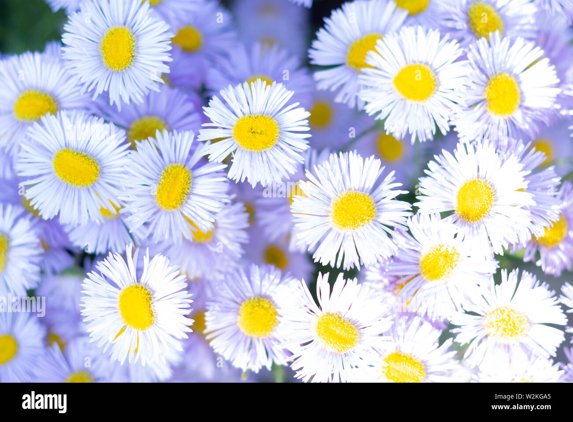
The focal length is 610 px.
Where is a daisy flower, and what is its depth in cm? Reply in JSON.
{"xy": [135, 307], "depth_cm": 17.2}
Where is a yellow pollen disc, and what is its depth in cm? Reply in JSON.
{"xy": [352, 210], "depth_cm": 17.2}
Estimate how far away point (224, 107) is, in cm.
16.9
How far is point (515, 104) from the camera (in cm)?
18.1
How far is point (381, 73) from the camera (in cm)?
17.9
